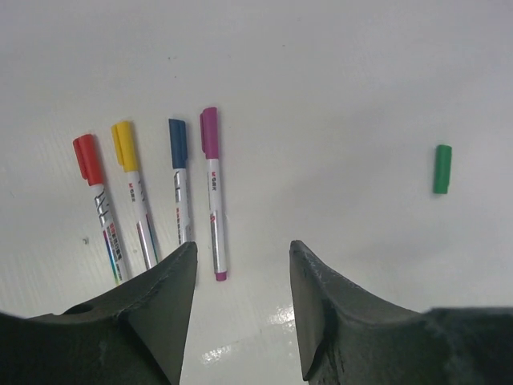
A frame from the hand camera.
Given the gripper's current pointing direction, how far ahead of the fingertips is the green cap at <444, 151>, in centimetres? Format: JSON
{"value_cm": 12}
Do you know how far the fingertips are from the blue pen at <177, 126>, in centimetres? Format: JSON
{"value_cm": 14}
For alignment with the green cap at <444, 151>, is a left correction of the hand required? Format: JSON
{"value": false}
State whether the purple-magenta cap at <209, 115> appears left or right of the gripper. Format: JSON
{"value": "left"}
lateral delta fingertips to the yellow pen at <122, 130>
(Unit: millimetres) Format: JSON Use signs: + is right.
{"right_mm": -101}
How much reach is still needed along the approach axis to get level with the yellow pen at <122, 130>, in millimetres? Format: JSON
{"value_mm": 123}
